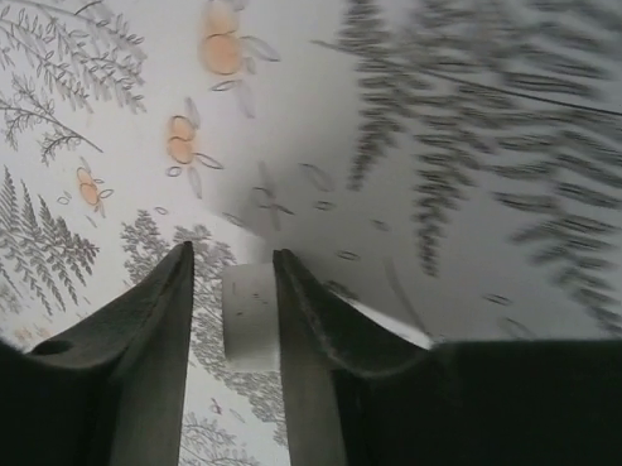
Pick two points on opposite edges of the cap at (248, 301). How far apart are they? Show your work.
Real size ~ 3.1 cm
Edge pixels: (247, 264), (252, 371)
Apparent size = sqrt((252 - 247)**2 + (371 - 264)**2) = 107 px
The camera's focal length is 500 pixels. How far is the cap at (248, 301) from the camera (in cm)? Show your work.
Distance from the camera = focal length * real size / apparent size = 500 * 3.1 / 107 = 14.5 cm
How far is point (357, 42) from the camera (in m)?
0.108
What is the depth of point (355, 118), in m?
0.116
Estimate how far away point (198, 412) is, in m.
0.223
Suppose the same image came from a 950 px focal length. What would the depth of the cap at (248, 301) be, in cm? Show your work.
Distance from the camera = focal length * real size / apparent size = 950 * 3.1 / 107 = 27.5 cm
